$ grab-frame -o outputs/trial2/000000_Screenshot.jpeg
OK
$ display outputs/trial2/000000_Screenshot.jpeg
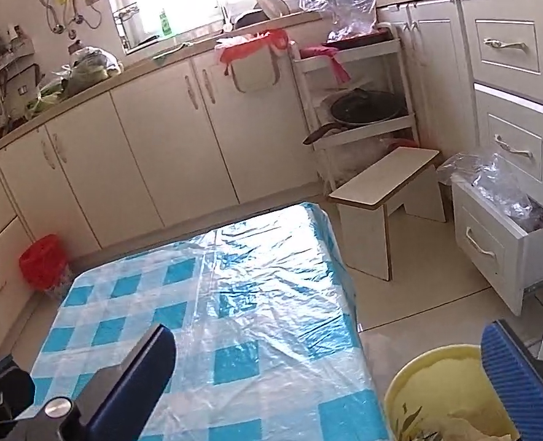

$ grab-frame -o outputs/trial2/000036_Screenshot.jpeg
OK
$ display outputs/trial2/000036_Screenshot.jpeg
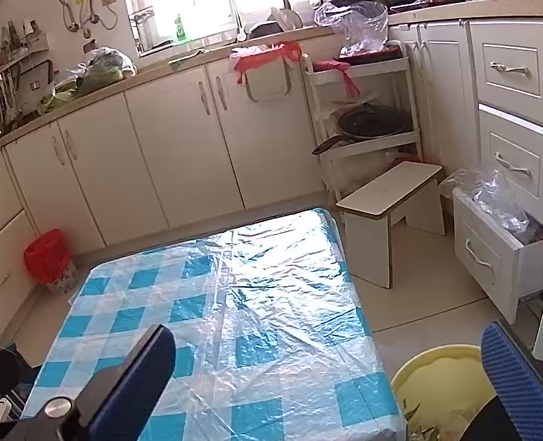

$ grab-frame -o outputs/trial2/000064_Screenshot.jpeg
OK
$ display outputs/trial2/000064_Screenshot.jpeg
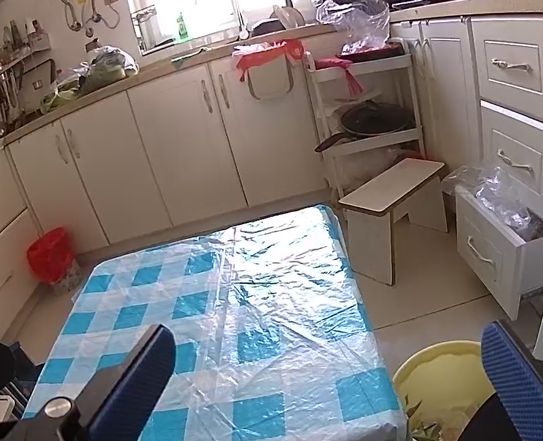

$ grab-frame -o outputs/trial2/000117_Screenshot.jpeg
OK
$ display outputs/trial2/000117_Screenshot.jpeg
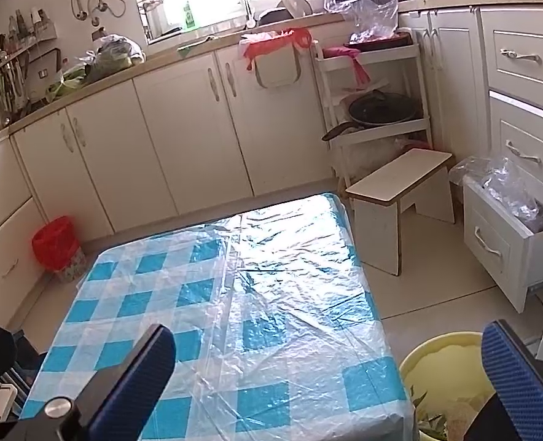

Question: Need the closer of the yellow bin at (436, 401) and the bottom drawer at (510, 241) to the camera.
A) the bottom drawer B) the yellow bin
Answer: B)

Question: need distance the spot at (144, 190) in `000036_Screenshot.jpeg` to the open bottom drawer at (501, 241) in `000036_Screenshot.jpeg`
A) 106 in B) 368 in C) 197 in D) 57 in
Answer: D)

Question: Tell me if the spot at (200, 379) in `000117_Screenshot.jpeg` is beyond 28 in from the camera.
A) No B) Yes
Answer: A)

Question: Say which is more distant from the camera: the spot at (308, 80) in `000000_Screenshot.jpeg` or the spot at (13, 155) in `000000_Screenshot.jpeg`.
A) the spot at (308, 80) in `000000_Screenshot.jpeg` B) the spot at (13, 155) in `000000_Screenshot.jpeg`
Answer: B)

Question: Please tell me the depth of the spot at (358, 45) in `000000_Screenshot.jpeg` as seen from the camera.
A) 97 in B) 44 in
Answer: B)

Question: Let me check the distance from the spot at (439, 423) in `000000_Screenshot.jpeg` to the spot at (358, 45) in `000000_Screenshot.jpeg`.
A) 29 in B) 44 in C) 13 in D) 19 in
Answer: B)

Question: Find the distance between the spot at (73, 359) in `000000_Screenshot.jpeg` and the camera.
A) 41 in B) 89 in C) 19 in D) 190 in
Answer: C)

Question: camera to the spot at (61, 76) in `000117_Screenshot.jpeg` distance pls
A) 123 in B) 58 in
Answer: B)

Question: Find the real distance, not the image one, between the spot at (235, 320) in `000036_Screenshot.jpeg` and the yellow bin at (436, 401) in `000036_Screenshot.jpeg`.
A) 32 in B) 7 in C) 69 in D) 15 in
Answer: D)

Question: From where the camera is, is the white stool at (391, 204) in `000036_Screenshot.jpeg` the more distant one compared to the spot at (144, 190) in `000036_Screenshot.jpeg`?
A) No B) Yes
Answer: A)

